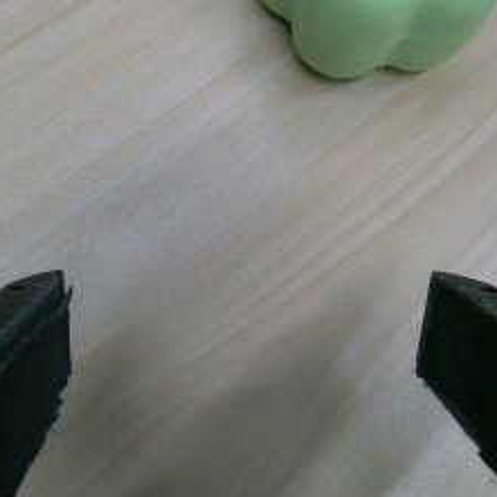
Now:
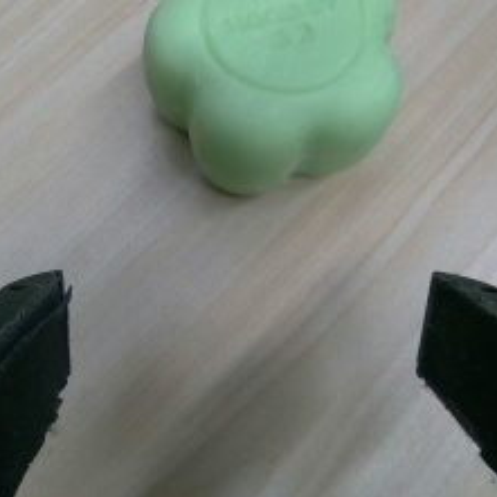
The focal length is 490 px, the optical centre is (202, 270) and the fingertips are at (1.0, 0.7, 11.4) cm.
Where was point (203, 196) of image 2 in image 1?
[295, 77]
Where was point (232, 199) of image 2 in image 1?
[323, 82]
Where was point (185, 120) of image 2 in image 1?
[291, 6]
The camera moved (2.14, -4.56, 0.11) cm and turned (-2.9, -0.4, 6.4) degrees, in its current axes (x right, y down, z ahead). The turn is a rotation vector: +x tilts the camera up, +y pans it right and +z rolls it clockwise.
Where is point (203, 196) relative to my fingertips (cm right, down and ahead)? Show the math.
Match in image 1: (295, 77)
Lens distortion: small
With the camera's turn undone = (295, 77) rotated by (2.9, 0.4, -6.4) degrees = (277, 38)
Parallax in y = 38 - 196 = -158 px
Pixels from centre = 38 - 270 = -232 px
Depth = (focal length * move down - pixels from centre * move ahead) / parallax = (490 * (-4.56) - (-232) * 0.11) / (-158) = (-2234.4 - (-25.52)) / (-158) = -2208.88 / (-158) = 14.0 cm
Right of the camera = (x - centre x) * depth / focal length = (203 - 202) * 14.0 / 490 = 0.0 cm
Down from the camera = (y - centre y) * depth / focal length = (196 - 270) * 14.0 / 490 = -2.1 cm
From the fingertips = (right, down, depth) - fingertips = (0.0, -2.1, 14.0) - (1.0, 0.7, 11.4) = (-1.0, -2.8, 2.6) cm
Is that point where the fingertips would close? no
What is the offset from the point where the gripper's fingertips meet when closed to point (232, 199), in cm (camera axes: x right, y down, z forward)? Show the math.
Match in image 1: (323, 82)
Lens distortion: small
With the camera's turn undone = (323, 82) rotated by (2.9, 0.4, -6.4) degrees = (306, 40)
Parallax in y = 40 - 199 = -159 px
Pixels from centre = 40 - 270 = -230 px
Depth = (focal length * move down - pixels from centre * move ahead) / parallax = (490 * (-4.56) - (-230) * 0.11) / (-159) = (-2234.4 - (-25.3)) / (-159) = -2209.1 / (-159) = 13.9 cm
Right of the camera = (x - centre x) * depth / focal length = (232 - 202) * 13.9 / 490 = 0.9 cm
Down from the camera = (y - centre y) * depth / focal length = (199 - 270) * 13.9 / 490 = -2.0 cm
From the fingertips = (right, down, depth) - fingertips = (0.9, -2.0, 13.9) - (1.0, 0.7, 11.4) = (-0.1, -2.7, 2.5) cm
Is that point where the fingertips would close? no
